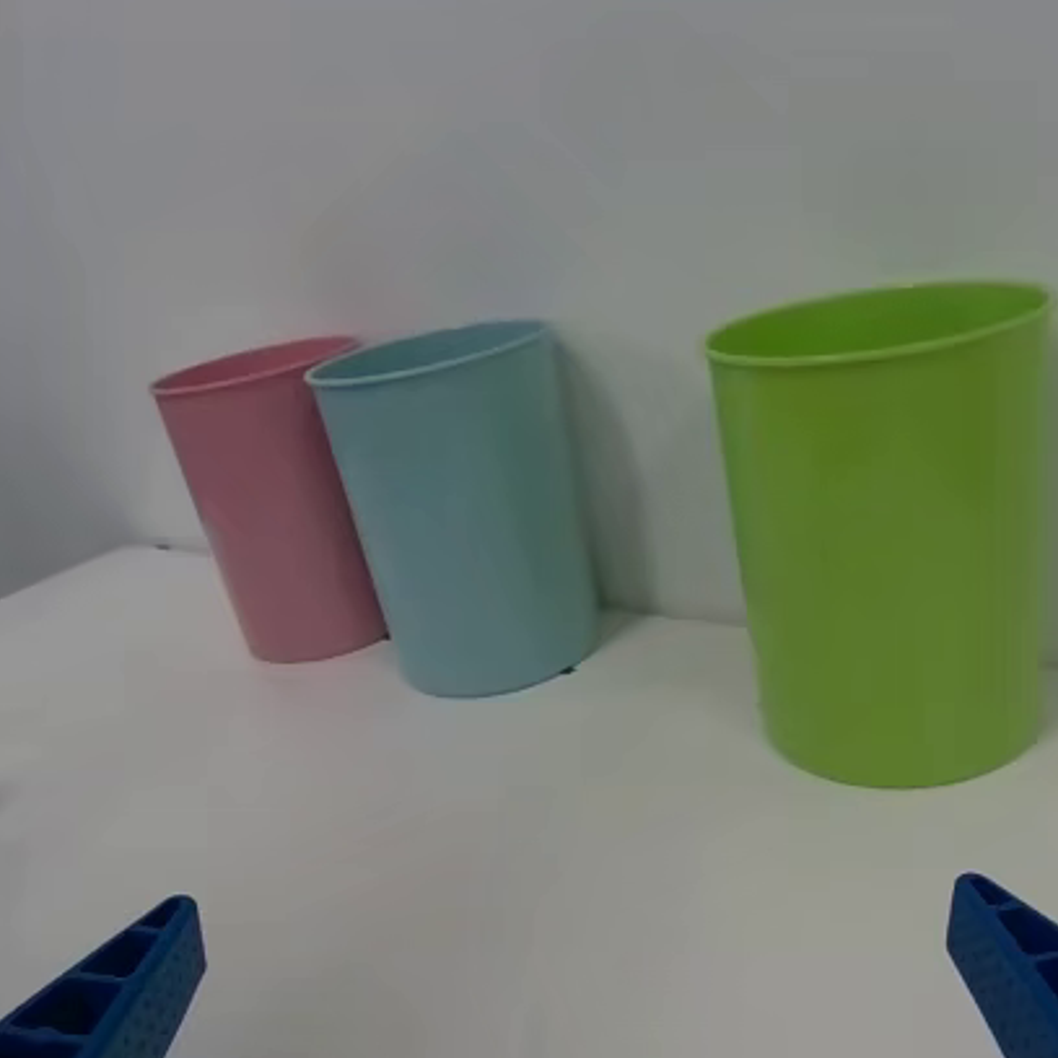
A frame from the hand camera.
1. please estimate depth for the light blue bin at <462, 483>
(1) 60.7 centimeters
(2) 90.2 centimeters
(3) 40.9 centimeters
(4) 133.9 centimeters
1
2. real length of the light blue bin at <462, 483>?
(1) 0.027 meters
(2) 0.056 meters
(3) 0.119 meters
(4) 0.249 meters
4
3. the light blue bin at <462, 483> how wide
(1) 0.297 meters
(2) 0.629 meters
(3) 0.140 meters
3
